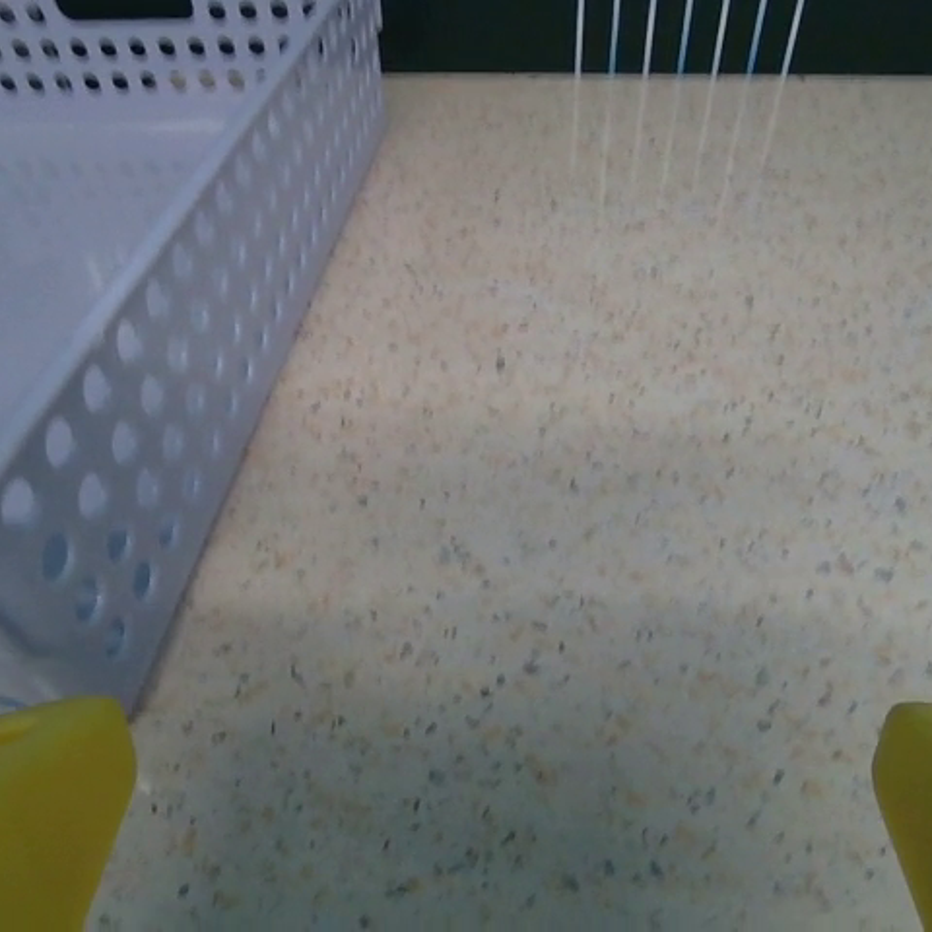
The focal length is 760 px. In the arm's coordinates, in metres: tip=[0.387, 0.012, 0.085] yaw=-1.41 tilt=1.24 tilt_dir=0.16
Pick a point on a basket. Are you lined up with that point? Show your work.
Basket: at (160, 410)
Where the gripper would land if it went straight down: (504, 903)
Offset right in the image: about -0.076 m
Offset up in the image: about 0.084 m
Image right, in the arm's axes = (cos(yaw), sin(yaw)) = (cos(-1.41), sin(-1.41)) = (0.160, -0.987)
Image up, in the arm's axes = (-sin(yaw), cos(yaw)) = (0.987, 0.160)
Move = offset right * image right + offset up * image up = -0.076 * (0.160, -0.987) + 0.084 * (0.987, 0.160) = (0.071, 0.088) m
Goal = tip + move = (0.387, 0.012) + (0.071, 0.088) = (0.458, 0.100) m
Length of the move = sqrt(0.071^2 + 0.088^2) = 0.113 m
Lined up (within 0.02 m)? 0.113 >= 0.02, so no
